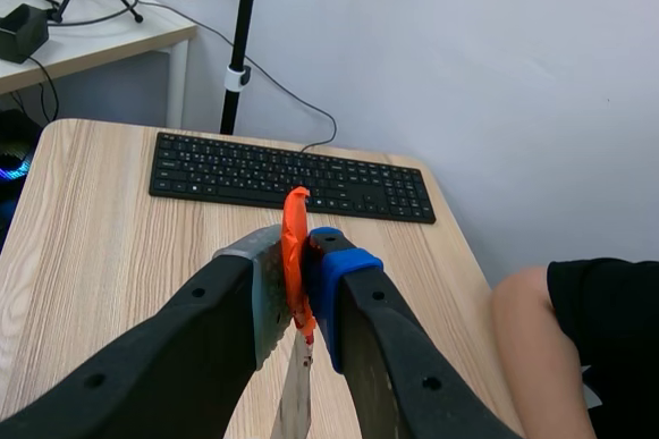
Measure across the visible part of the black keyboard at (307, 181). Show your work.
True size ≈ 41.0 cm
Endpoints: (153, 163), (428, 195)
Size in the image = sqrt((428 - 153)^2 + (195 - 163)^2) = 277 px
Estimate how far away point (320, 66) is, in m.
0.80
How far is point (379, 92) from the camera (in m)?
0.78
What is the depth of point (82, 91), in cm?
94.0
